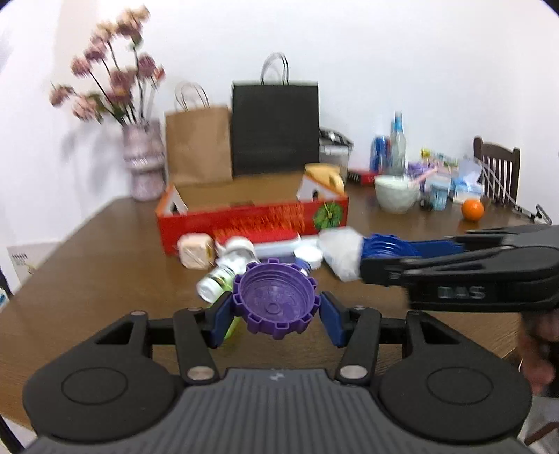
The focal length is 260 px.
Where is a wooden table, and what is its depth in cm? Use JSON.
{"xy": [105, 265], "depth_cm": 36.5}
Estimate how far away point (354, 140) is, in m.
0.86
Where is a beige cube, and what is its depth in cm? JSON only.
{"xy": [194, 250], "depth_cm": 35.4}
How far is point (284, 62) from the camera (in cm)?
71.5
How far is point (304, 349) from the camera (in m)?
0.23
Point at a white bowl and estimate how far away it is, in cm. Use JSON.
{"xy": [397, 194], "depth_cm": 55.1}
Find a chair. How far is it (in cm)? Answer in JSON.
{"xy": [498, 168], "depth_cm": 89.0}
